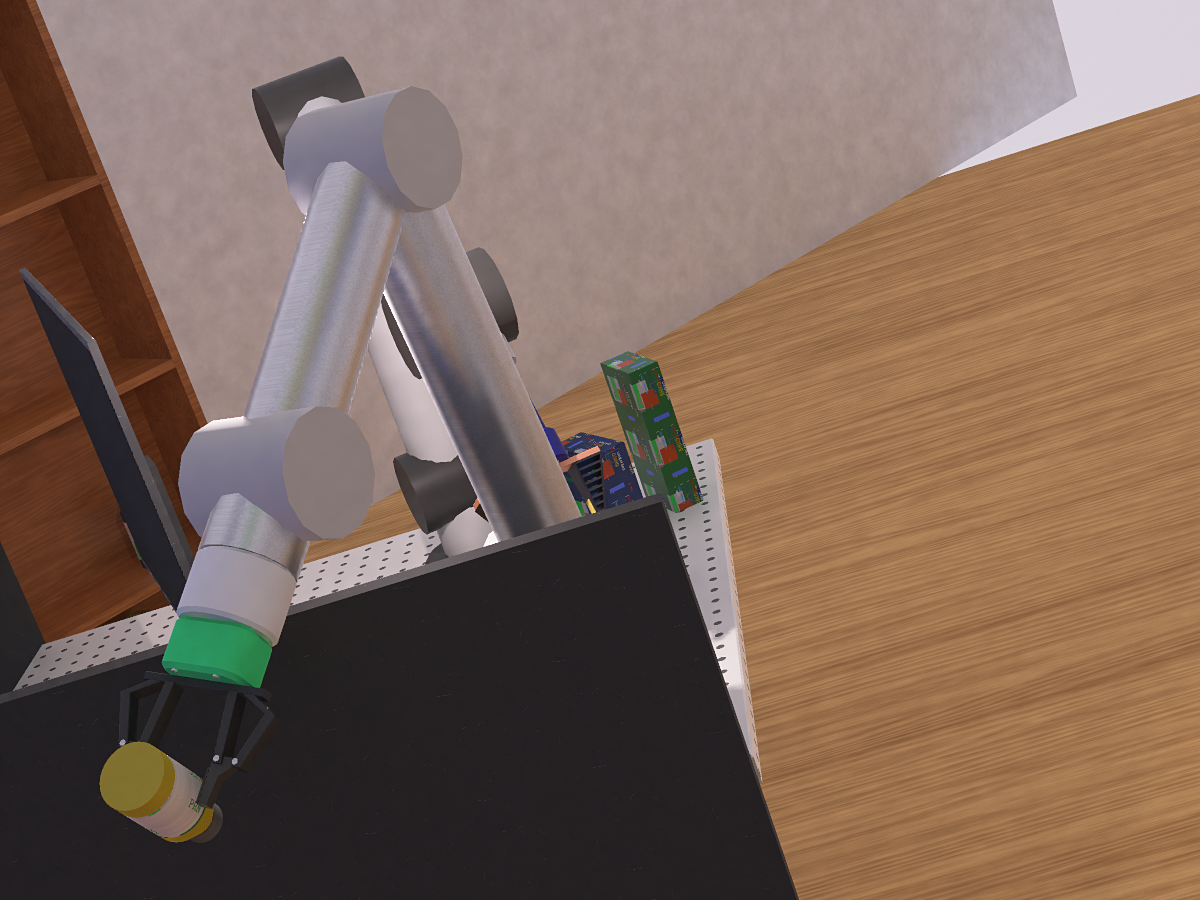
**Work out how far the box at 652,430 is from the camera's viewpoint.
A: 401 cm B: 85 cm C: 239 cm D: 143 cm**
C

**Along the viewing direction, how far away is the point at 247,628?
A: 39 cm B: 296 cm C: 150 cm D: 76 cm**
C

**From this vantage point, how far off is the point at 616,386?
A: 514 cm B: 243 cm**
B

